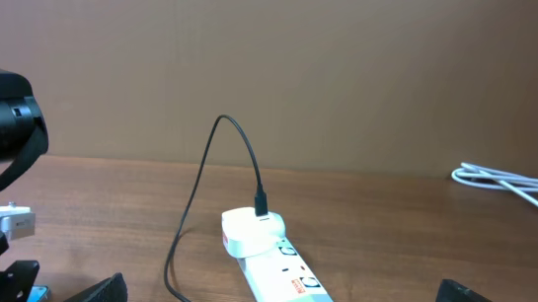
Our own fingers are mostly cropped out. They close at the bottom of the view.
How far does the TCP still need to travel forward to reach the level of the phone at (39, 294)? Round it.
~16 cm
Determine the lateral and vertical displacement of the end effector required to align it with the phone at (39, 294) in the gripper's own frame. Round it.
24 cm left, 17 cm down
